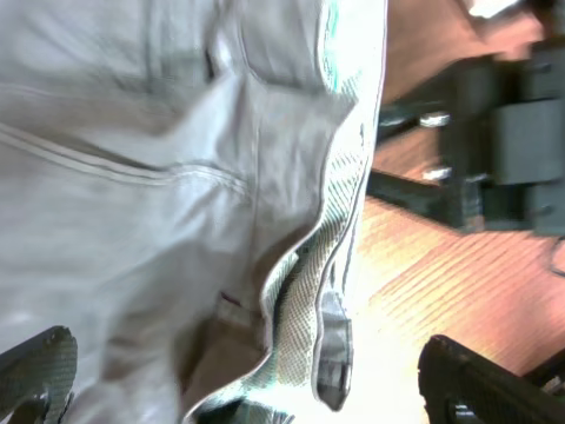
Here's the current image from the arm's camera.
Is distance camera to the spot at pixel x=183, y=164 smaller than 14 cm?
no
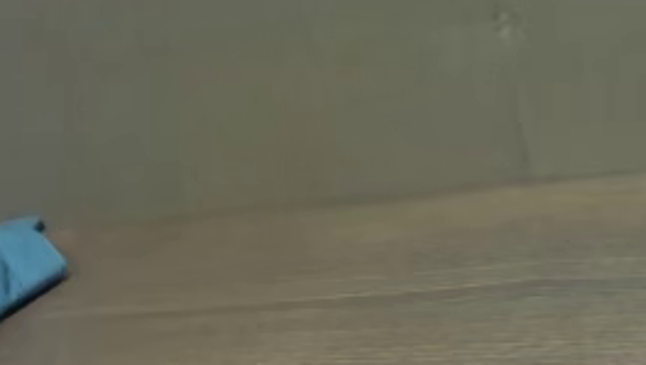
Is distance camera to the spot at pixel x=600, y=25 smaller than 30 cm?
no
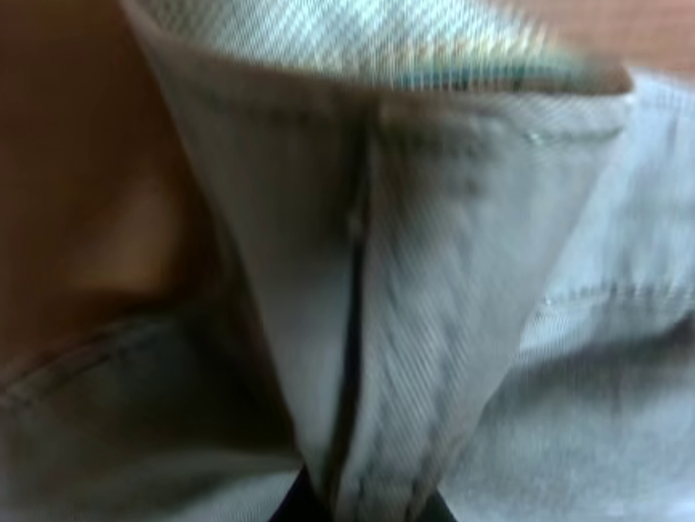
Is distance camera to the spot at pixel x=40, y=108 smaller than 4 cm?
no
